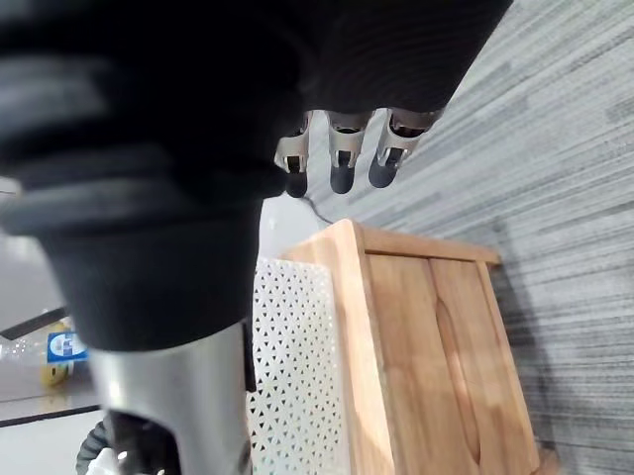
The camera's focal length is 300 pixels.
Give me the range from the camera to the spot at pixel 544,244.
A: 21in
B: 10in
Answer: A
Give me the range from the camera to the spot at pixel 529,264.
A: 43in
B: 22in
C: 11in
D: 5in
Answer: B
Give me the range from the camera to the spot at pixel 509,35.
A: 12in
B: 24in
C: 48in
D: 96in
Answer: B
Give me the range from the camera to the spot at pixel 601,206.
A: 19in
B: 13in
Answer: A
